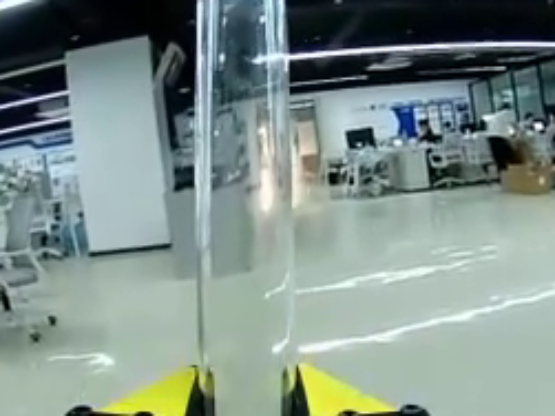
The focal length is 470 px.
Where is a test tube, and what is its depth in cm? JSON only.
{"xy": [242, 71], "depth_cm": 10.4}
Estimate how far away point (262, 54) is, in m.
0.10
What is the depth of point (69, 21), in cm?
431.1
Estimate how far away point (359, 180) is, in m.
5.62
